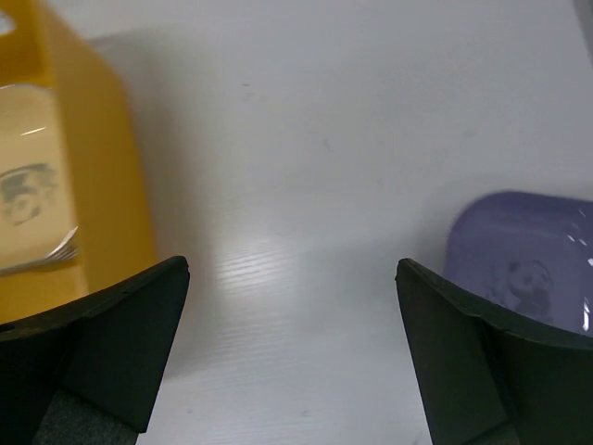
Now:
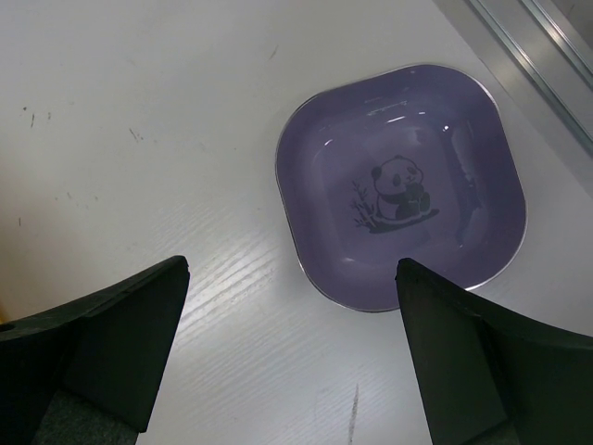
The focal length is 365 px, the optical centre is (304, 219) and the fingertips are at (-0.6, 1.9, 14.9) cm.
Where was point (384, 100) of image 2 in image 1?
[553, 215]
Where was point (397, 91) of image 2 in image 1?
[569, 214]
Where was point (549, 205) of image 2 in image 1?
out of view
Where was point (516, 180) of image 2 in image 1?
out of view
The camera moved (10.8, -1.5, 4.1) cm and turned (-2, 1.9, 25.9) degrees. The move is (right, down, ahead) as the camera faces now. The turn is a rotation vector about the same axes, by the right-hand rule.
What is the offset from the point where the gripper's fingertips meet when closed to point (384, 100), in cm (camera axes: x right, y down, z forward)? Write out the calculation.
In image 1: (553, 215)
Lens distortion: small
Corrected for the turn = (553, 215) rotated by (2, -1.9, -25.9) degrees = (509, 99)
Disparity in x = 509 - 384 = 125 px
Pixels from centre = 509 - 304 = 205 px
Depth = (focal length * move right - pixels from centre * move ahead) / disparity = (365 * 10.8 - 205 * 4.1) / 125 = (3942 - 840.5) / 125 = 3101.5 / 125 = 24.8 cm
Right of the camera = (x - centre x) * depth / focal length = (384 - 304) * 24.8 / 365 = 5.4 cm
Down from the camera = (y - centre y) * depth / focal length = (100 - 219) * 24.8 / 365 = -8.1 cm
Offset = (right, down, depth) - fingertips = (5.4, -8.1, 24.8) - (-0.6, 1.9, 14.9) = (6.0, -10.0, 9.9) cm
If I closed now, would that point be between the fingertips? no
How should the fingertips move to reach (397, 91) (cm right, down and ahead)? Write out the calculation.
In image 1: (569, 214)
Lens distortion: small
Corrected for the turn = (569, 214) rotated by (2, -1.9, -25.9) degrees = (522, 91)
Disparity in x = 522 - 397 = 125 px
Pixels from centre = 522 - 304 = 218 px
Depth = (focal length * move right - pixels from centre * move ahead) / disparity = (365 * 10.8 - 218 * 4.1) / 125 = (3942 - 893.8) / 125 = 3048.2 / 125 = 24.4 cm
Right of the camera = (x - centre x) * depth / focal length = (397 - 304) * 24.4 / 365 = 6.2 cm
Down from the camera = (y - centre y) * depth / focal length = (91 - 219) * 24.4 / 365 = -8.6 cm
Offset = (right, down, depth) - fingertips = (6.2, -8.6, 24.4) - (-0.6, 1.9, 14.9) = (6.8, -10.5, 9.5) cm
If I closed now, would that point be between the fingertips? no
